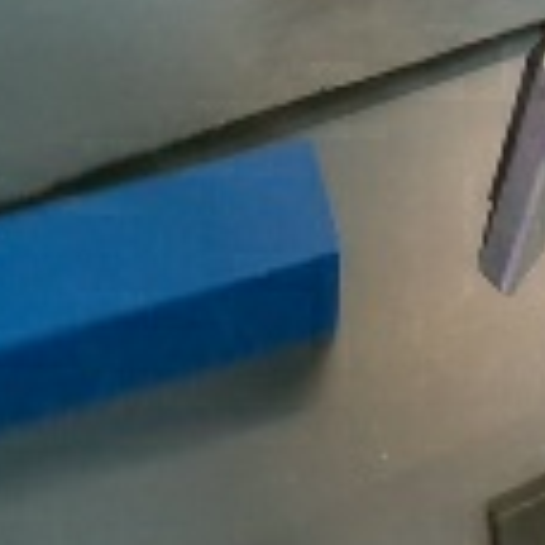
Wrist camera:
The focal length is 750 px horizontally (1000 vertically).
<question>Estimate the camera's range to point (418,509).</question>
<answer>The camera is 23.8 centimetres from point (418,509).</answer>
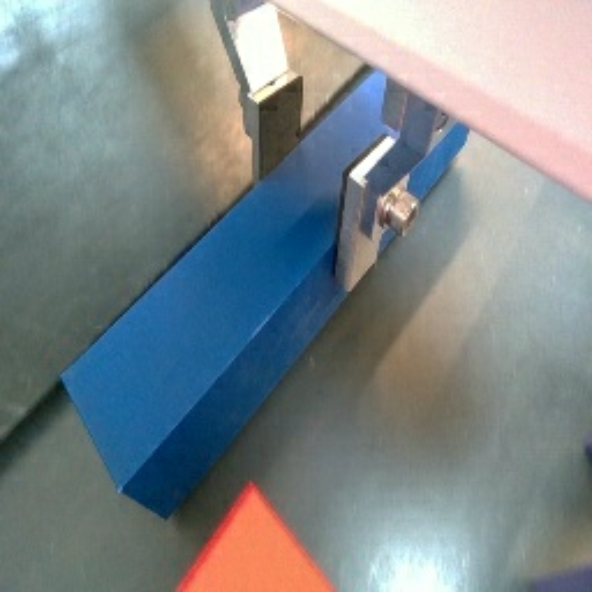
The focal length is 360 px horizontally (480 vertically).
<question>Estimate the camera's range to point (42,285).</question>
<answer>The camera is 14.9 centimetres from point (42,285).</answer>
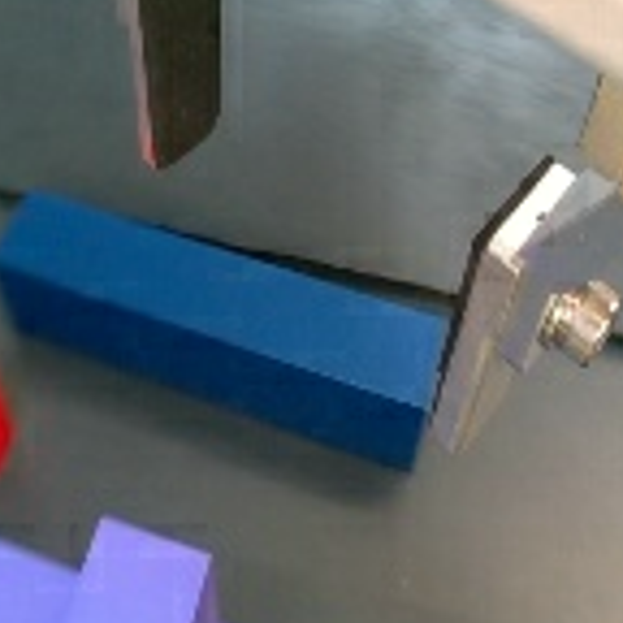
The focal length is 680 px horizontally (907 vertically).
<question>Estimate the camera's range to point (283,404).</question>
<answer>The camera is 29.3 centimetres from point (283,404).</answer>
